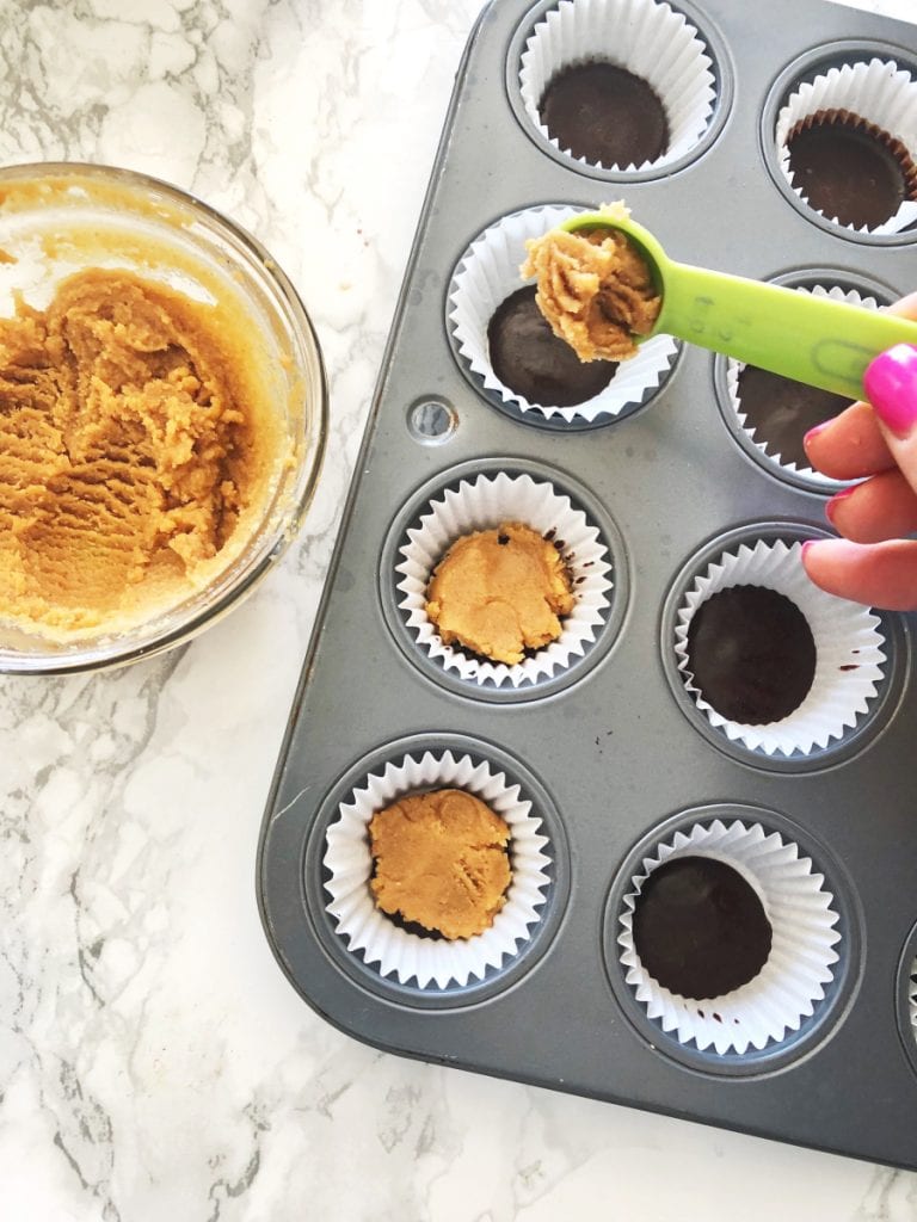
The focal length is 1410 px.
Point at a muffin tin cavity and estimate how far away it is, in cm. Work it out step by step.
Pixel: (728, 938)
Edge pixels: (707, 809), (754, 1071)
Apparent size = sqrt((754 - 707)^2 + (1071 - 809)^2) = 266 px
Actual size ≈ 7.4 cm
Distance from the camera = focal length * actual size / apparent size = 1410 * 7.4 / 266 = 39.2 cm
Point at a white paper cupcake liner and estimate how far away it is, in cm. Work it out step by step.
Pixel: (359, 870)
Edge pixels: (418, 985), (453, 755)
Apparent size = sqrt((453 - 418)^2 + (985 - 755)^2) = 233 px
Actual size ≈ 6.4 cm
Distance from the camera = focal length * actual size / apparent size = 1410 * 6.4 / 233 = 38.7 cm
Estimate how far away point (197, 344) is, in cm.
38.3
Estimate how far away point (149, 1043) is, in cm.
40.5
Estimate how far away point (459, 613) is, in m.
0.396
